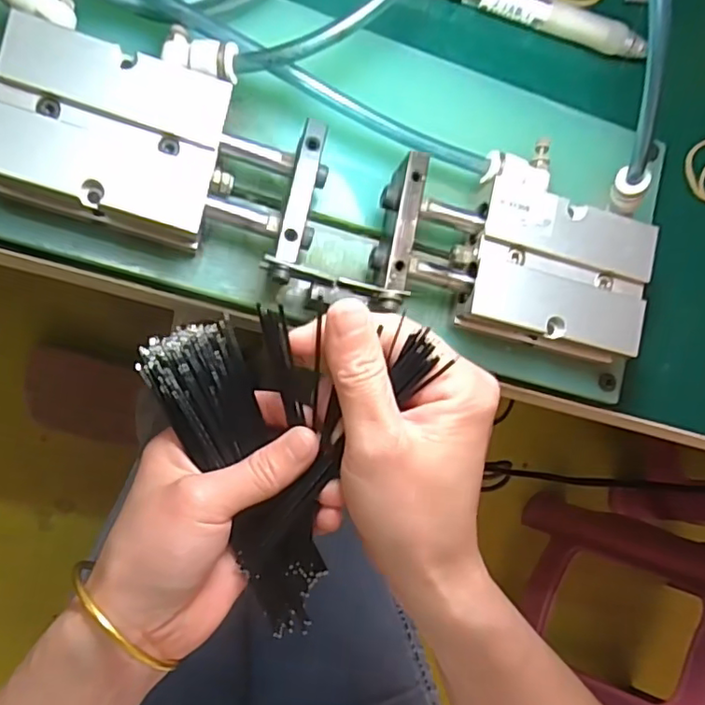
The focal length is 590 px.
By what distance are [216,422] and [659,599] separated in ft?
3.72

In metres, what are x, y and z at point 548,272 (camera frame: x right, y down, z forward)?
(0.076, -0.028, 0.249)

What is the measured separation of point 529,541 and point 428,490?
98.1 cm

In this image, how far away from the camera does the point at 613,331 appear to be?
250 mm

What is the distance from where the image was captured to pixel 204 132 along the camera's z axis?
219 millimetres

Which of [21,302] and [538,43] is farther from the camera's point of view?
[21,302]

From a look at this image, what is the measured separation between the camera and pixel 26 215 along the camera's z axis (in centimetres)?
21.6

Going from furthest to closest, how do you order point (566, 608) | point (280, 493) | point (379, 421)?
point (566, 608) > point (280, 493) > point (379, 421)

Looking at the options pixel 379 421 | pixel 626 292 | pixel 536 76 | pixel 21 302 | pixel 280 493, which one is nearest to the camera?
pixel 379 421

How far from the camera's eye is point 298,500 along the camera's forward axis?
0.726ft

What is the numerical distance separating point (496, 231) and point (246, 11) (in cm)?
12.4

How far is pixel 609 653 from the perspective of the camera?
3.667ft

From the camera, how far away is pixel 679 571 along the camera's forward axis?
748mm

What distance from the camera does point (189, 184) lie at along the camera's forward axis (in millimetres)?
214

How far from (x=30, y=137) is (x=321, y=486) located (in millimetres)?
155

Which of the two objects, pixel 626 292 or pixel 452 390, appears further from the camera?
pixel 626 292

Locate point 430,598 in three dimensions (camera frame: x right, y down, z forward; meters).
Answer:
(0.029, 0.093, 0.209)

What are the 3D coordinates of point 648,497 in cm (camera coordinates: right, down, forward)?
(52.6, 26.8, 105.9)

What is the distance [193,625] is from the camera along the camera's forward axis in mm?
214

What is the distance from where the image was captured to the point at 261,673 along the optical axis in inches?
17.55

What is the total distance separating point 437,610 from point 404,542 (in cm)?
3.5

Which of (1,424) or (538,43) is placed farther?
(1,424)

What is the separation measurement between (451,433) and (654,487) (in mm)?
1000
